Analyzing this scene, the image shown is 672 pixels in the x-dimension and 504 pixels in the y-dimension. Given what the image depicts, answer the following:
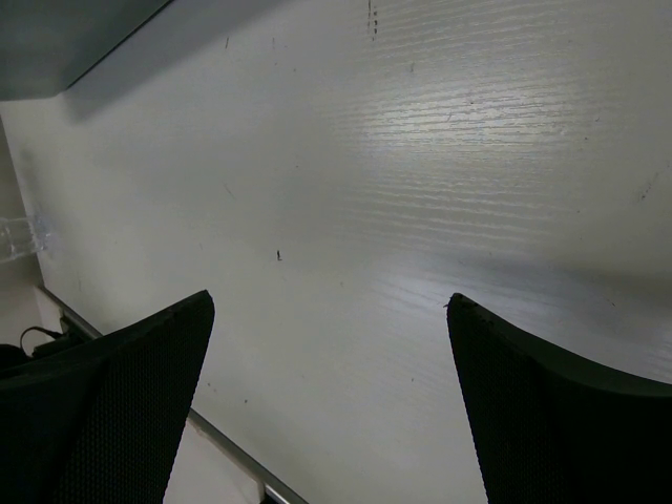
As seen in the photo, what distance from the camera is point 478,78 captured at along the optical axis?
0.163m

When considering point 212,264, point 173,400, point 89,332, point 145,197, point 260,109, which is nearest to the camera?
point 173,400

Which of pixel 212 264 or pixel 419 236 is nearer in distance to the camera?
pixel 419 236

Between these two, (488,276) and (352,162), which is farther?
(352,162)

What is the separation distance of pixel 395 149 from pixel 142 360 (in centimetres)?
14.3

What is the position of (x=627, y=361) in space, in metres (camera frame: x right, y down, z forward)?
(0.104, 0.042, 0.150)

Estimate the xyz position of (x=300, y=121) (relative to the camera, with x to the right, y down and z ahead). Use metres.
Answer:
(-0.025, -0.073, 0.235)

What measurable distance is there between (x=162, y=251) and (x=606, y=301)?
1.241 feet

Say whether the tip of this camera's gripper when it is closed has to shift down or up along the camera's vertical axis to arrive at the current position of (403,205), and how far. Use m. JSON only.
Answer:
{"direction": "up", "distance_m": 0.040}

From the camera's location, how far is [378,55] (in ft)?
0.627

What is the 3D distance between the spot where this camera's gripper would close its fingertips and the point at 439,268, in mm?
69

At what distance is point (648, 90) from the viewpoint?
0.129 meters

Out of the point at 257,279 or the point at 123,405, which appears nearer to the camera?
the point at 123,405

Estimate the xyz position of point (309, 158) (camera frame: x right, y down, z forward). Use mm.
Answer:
(-21, -52, 237)

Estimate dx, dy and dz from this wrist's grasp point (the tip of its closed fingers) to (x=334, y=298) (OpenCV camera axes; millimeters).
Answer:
(-1, 11, 101)

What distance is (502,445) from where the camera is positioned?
9.6 cm

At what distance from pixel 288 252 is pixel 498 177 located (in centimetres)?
14.7

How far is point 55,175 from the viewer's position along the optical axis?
0.612 m

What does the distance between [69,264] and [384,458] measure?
65.0cm

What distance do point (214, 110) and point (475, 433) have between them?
26.3 centimetres

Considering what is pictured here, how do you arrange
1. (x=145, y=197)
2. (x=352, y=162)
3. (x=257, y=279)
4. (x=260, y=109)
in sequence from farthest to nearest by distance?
1. (x=145, y=197)
2. (x=257, y=279)
3. (x=260, y=109)
4. (x=352, y=162)

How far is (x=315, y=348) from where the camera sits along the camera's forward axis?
0.274m

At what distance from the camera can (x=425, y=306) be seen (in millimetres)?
206

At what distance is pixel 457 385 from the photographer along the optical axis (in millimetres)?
204

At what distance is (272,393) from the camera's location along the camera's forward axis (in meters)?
0.325

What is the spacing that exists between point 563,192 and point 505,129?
3.3cm

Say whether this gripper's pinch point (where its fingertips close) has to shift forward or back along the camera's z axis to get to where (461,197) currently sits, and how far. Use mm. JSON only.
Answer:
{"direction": "forward", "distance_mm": 31}
